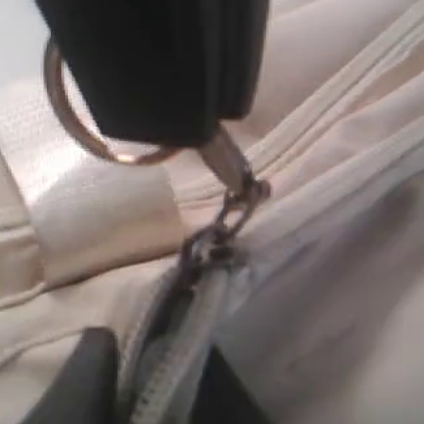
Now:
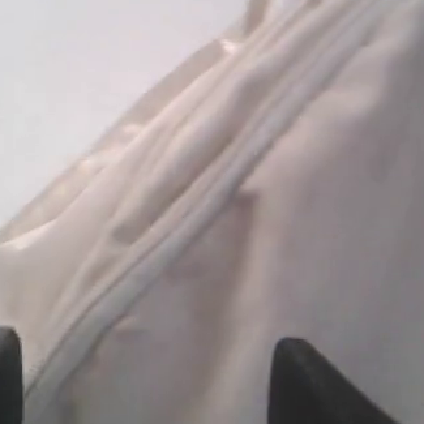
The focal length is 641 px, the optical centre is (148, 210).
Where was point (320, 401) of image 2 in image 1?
on the gripper
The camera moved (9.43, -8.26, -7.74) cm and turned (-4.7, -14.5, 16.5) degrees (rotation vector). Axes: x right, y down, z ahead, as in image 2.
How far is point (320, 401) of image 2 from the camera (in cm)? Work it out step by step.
Match in image 1: it moves with the camera, so can't triangulate
Estimated depth ≈ 9.3 cm
